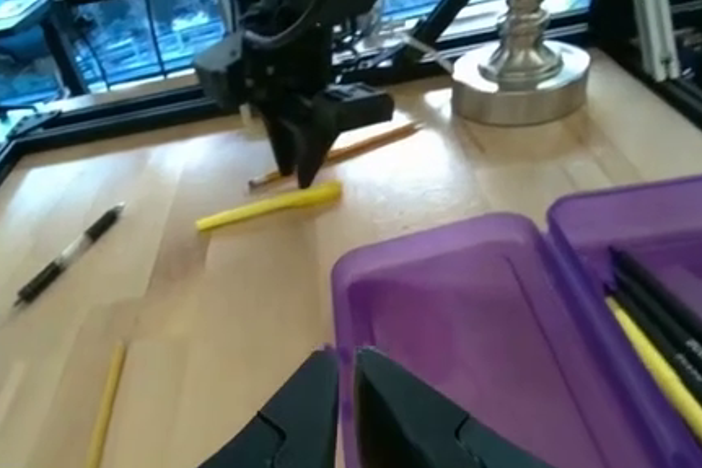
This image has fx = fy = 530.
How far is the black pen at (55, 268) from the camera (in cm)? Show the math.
Physical size: about 14.1 cm
Edges: (15, 306), (123, 204)
Size in the image = sqrt((123 - 15)^2 + (306 - 204)^2) = 149 px
Distance from the camera = focal length * physical size / size in the image = 530 * 14.1 / 149 = 50.2 cm
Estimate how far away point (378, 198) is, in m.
0.458
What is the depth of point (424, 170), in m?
0.477
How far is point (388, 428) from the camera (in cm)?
7.7
